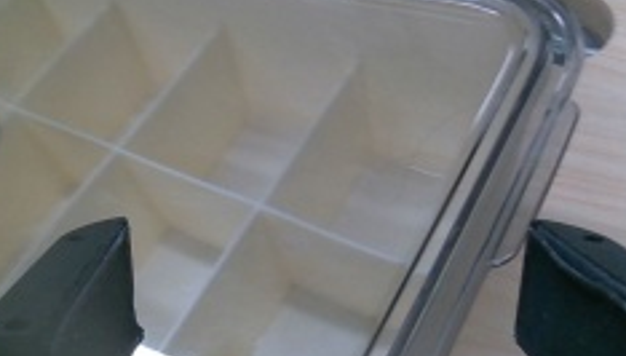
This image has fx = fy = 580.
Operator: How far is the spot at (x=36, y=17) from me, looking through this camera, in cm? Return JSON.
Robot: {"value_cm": 26.5}
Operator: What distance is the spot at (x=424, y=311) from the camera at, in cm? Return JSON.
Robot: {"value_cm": 10.3}
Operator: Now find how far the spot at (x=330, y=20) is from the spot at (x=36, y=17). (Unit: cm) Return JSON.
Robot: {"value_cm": 15.6}
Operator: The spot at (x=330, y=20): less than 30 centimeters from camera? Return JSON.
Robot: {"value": true}
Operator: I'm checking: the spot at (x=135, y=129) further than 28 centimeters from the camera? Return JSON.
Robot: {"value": false}
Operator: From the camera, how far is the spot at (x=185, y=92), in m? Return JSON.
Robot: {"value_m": 0.209}
